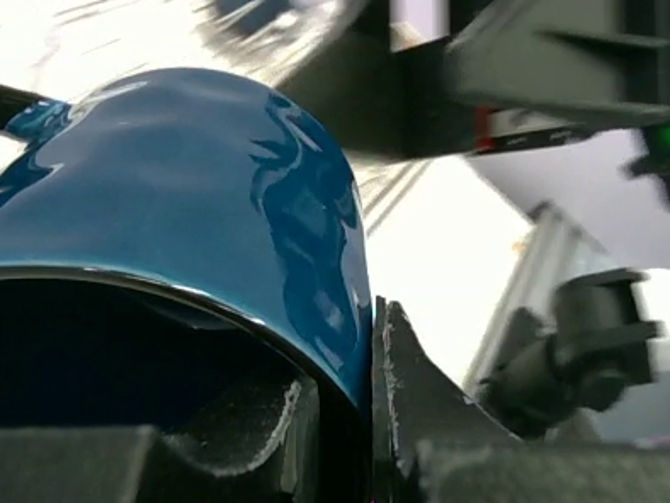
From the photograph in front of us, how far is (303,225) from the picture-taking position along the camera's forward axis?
11.1 centimetres

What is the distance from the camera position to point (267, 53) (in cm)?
67.1

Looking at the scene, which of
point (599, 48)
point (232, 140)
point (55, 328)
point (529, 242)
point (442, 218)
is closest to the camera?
point (232, 140)

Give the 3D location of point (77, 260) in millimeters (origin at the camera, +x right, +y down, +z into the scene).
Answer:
(-34, 1, 90)

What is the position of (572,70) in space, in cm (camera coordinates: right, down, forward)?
(7.1, -5.5, 19.3)

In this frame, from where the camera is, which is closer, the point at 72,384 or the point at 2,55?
the point at 72,384

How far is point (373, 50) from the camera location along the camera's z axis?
277 millimetres

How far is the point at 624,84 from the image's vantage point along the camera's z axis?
205mm

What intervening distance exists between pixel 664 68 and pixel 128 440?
0.697ft

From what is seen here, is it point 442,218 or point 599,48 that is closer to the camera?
point 599,48

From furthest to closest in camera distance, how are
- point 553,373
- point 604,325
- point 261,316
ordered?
point 553,373, point 604,325, point 261,316

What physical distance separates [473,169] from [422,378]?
739mm

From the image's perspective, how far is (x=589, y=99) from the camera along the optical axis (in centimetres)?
19.6

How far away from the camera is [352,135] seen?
10.53 inches

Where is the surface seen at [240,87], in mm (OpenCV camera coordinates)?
(-19, -33, 133)

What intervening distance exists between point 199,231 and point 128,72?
0.507 meters

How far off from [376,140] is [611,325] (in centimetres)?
27.9

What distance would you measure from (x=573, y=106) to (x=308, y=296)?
0.127 meters

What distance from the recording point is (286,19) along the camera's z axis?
28.25 inches

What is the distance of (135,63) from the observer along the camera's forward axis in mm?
569

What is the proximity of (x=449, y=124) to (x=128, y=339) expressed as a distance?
169 millimetres

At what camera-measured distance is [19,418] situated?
140mm

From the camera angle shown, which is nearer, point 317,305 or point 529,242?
point 317,305
